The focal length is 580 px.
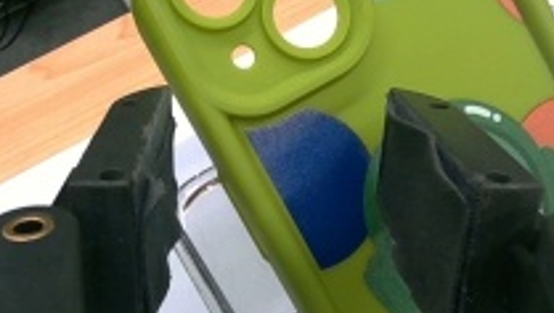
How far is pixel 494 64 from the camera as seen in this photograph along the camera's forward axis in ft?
0.398

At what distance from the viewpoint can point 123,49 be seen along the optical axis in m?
0.297

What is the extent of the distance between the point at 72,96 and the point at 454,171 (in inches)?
9.38

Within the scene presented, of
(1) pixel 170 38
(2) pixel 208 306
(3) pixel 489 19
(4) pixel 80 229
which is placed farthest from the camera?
(2) pixel 208 306

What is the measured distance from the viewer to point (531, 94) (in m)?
0.123

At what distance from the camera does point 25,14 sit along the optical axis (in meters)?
1.570

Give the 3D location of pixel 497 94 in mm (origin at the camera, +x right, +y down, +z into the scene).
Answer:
(45, -13, 121)

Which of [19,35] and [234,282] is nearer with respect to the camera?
[234,282]

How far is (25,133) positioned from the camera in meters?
0.268

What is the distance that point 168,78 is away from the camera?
10.1 centimetres

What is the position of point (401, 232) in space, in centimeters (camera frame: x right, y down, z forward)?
(2.1, 1.3, 9.7)

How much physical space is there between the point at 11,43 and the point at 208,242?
1.506 meters

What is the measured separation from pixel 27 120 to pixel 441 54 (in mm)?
220

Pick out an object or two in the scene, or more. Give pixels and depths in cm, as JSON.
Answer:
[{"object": "green phone case", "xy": [438, 30], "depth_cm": 11.9}]

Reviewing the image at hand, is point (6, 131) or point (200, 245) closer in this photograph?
point (200, 245)

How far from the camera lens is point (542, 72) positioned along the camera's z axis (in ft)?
0.405

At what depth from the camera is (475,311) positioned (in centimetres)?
8.2

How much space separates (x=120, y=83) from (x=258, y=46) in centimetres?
18.4
